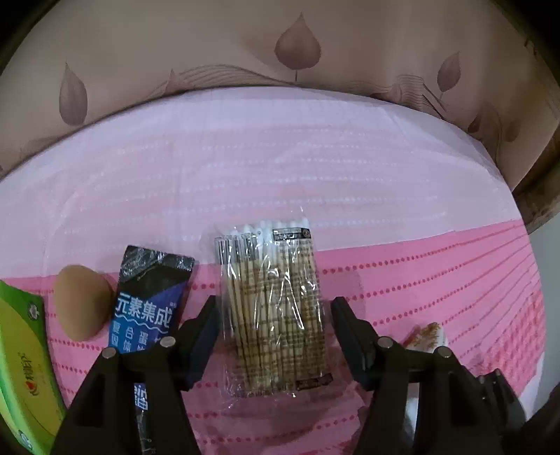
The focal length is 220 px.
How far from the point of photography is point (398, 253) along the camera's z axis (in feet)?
0.471

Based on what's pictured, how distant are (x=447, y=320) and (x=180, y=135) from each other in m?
0.287

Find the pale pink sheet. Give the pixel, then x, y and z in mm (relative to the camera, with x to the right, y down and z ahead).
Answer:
(245, 165), at (-24, -60, 162)

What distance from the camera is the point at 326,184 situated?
0.162m

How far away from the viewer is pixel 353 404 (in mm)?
99

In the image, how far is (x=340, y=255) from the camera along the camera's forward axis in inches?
5.47

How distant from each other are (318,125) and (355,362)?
0.674 ft

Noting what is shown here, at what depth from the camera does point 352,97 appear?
22.6cm

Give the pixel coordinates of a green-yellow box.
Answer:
(25,371)

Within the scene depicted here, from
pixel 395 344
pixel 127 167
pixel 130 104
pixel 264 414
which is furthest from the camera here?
pixel 130 104

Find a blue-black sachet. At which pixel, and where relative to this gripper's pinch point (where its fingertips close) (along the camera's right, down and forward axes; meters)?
[147,305], offset (-0.071, 0.001, -0.030)

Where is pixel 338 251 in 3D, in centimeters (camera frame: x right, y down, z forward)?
(4.2, 0.7, 14.0)

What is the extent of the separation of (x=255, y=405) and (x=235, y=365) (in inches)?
1.22

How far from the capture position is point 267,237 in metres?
0.115

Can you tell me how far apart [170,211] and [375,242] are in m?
0.150

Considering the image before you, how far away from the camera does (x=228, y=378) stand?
100mm

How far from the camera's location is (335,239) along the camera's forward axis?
143 millimetres

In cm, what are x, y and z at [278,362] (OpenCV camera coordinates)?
(0.1, 6.1, 9.6)

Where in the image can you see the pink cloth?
[438, 280]

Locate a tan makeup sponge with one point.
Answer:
(82, 308)

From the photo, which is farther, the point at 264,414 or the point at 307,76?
the point at 307,76

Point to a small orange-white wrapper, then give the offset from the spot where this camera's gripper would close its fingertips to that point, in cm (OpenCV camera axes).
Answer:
(427, 336), offset (9.8, 2.7, -2.8)

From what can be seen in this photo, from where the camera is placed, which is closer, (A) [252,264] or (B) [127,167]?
(A) [252,264]
